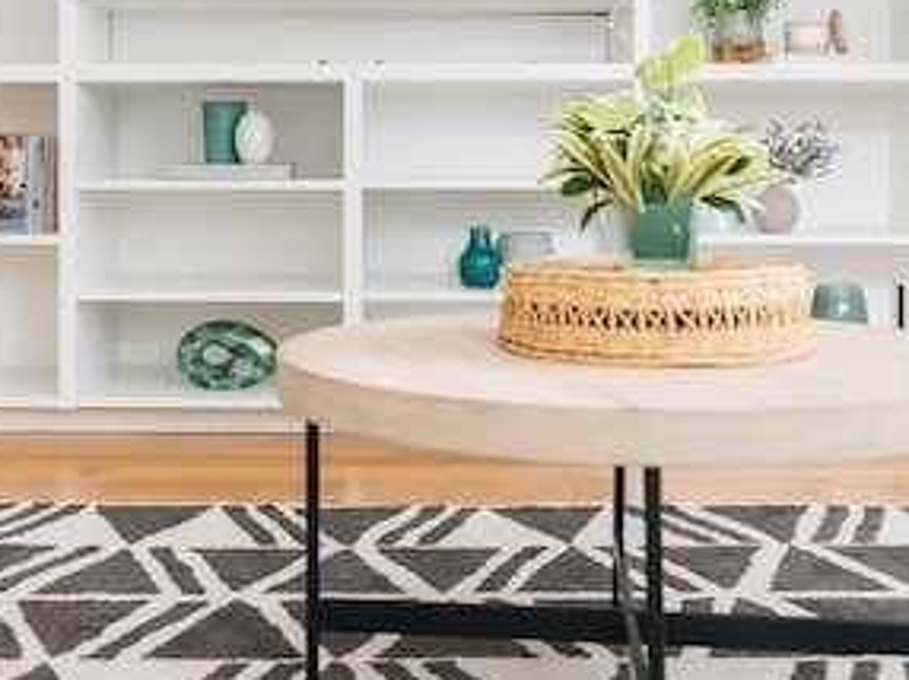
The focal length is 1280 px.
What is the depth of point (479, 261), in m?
3.324
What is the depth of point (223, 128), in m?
3.338
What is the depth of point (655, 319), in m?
1.374
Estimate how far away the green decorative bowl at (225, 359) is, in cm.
321.1
